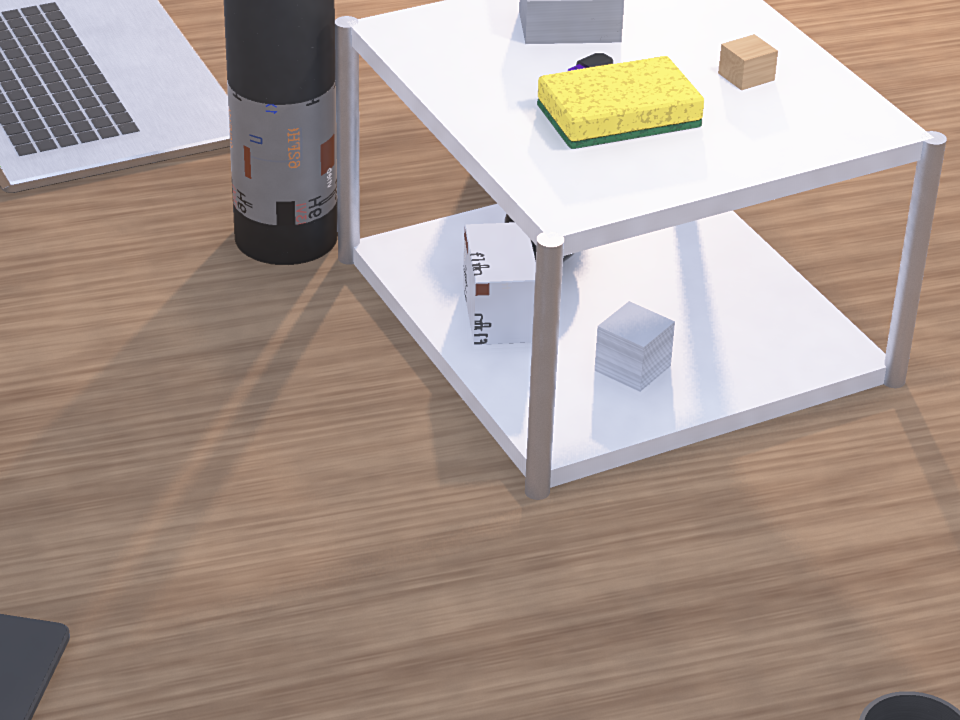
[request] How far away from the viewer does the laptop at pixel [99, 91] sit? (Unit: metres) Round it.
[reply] The laptop at pixel [99, 91] has a depth from the camera of 2.1 meters.
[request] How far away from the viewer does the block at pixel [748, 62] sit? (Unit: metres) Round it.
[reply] The block at pixel [748, 62] has a depth from the camera of 1.7 meters.
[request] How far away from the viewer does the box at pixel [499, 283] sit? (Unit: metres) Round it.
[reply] The box at pixel [499, 283] has a depth from the camera of 1.8 meters.
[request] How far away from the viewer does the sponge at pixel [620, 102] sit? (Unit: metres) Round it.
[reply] The sponge at pixel [620, 102] has a depth from the camera of 1.7 meters.
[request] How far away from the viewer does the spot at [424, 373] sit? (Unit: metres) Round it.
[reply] The spot at [424, 373] has a depth from the camera of 1.8 meters.
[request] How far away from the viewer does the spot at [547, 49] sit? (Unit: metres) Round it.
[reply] The spot at [547, 49] has a depth from the camera of 1.8 meters.
